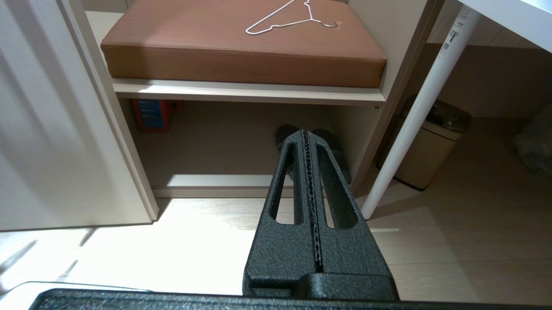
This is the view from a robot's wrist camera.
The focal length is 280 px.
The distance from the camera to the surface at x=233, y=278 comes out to 78.8 centimeters.
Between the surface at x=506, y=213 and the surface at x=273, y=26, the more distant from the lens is the surface at x=506, y=213.
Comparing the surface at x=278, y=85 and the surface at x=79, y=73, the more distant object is the surface at x=278, y=85.
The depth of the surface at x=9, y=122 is 57.0 centimeters.
